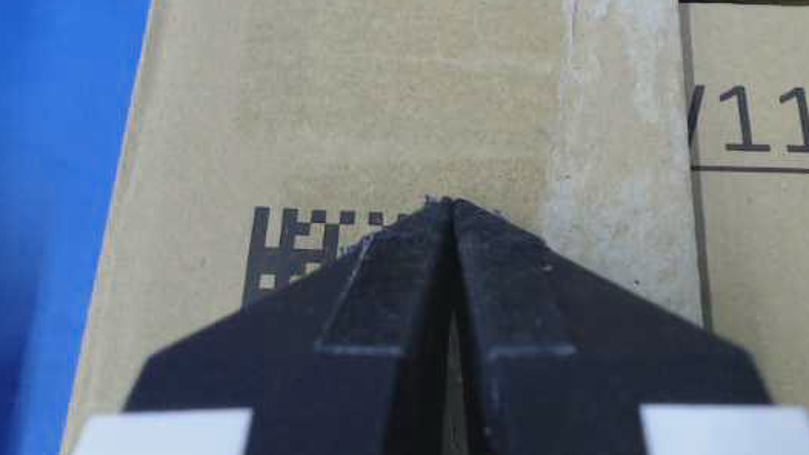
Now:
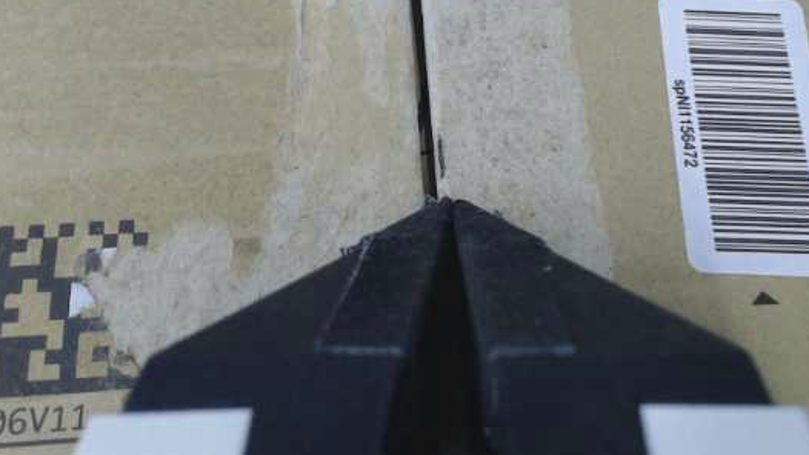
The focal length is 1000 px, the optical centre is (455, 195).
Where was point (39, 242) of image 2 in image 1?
[321, 227]
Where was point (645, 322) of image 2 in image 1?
on the gripper
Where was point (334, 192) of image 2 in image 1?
[605, 205]
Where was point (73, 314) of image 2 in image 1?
hidden
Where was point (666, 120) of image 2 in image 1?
moved
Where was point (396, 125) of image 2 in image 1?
[666, 142]
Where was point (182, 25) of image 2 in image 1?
[455, 23]
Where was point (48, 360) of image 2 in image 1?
hidden
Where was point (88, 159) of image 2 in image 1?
[367, 150]
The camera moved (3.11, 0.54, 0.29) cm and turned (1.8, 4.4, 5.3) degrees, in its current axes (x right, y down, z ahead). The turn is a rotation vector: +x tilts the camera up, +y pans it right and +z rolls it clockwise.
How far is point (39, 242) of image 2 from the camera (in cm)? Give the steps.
Same point in image 1: (321, 227)
Lens distortion: small
Corrected for the turn = (321, 227) rotated by (-1.8, -4.4, -5.3) degrees = (247, 275)
Shift in x = 247 − 39 = 208 px
Pixels from centre = 247 − 455 = -208 px
Depth = (focal length × move right − pixels from centre × move ahead) / shift = (1000 × 3.11 − (-208) × 0.29) / 208 = (3110 − (-60.32)) / 208 = 3170.32 / 208 = 15.2 cm
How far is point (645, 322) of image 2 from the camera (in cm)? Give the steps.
Same point in image 1: it moves with the camera, so can't triangulate
Estimated depth ≈ 10.3 cm
